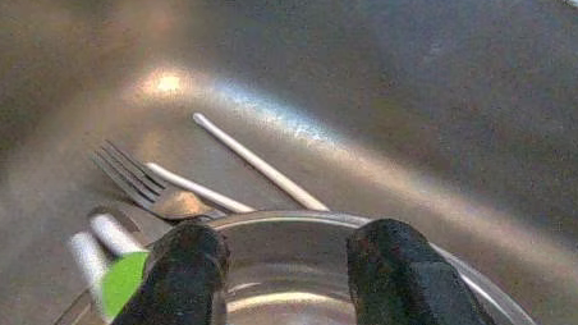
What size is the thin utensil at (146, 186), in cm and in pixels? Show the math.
Real size ≈ 6.4 cm
Opposite edges: (94, 154), (195, 217)
Size in pixels = √((195 - 94)² + (217 - 154)²) = 119 px
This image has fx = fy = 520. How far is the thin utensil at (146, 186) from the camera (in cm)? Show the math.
Distance from the camera = focal length × real size / size in pixels = 520 × 6.4 / 119 = 28.0 cm
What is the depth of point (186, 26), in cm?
28.1
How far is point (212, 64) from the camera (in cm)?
29.7
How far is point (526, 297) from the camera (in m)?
0.291
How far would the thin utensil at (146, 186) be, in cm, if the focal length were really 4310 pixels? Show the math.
Distance from the camera = focal length × real size / size in pixels = 4310 × 6.4 / 119 = 231.8 cm
